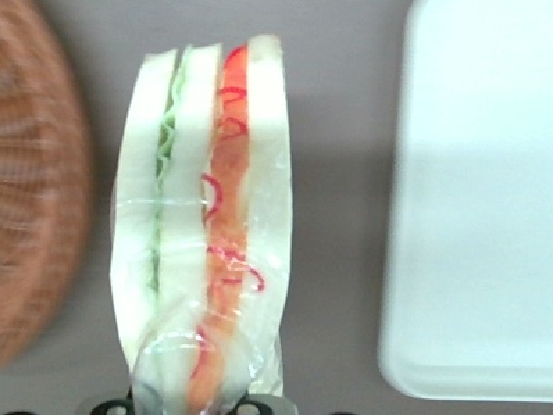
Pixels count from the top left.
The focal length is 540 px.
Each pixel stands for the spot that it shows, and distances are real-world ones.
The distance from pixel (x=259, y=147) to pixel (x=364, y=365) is 0.255 m.
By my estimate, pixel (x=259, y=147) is 0.155 m from the camera.
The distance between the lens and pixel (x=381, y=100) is 0.323 m.
